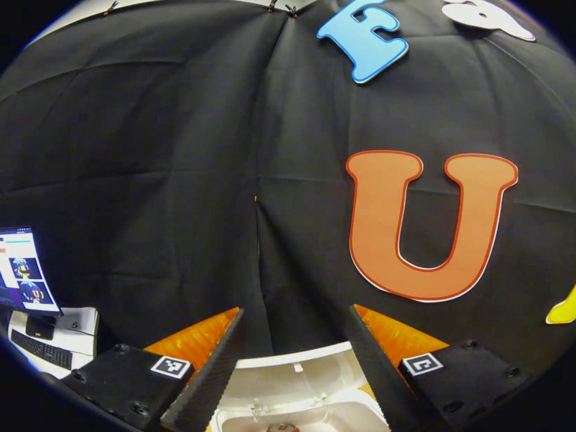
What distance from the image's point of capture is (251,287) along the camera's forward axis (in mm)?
636

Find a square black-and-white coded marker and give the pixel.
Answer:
(170,366)

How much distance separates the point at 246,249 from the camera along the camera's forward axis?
62.0 cm

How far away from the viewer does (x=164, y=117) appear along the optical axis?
47.3cm

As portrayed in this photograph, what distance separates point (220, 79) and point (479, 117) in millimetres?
616

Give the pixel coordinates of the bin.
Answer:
[303,378]

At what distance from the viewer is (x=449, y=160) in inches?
11.15

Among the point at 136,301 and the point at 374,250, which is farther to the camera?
the point at 136,301

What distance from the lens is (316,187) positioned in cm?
49.3

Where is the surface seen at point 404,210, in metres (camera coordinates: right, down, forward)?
(0.204, -0.012, 0.355)

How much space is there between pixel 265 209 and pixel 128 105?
0.52 metres

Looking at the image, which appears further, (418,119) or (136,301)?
(136,301)

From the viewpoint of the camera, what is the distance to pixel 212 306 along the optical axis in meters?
0.61

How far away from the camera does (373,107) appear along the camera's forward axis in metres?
0.38

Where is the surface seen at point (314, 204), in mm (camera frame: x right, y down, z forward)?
(60, -29, 498)

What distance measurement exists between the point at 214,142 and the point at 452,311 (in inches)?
26.66

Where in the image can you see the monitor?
(13, 269)

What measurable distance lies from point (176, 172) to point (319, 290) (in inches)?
19.32

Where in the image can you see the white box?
[77,323]

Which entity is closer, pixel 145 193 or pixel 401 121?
pixel 401 121

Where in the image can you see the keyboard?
(40, 349)

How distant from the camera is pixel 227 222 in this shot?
59.0cm
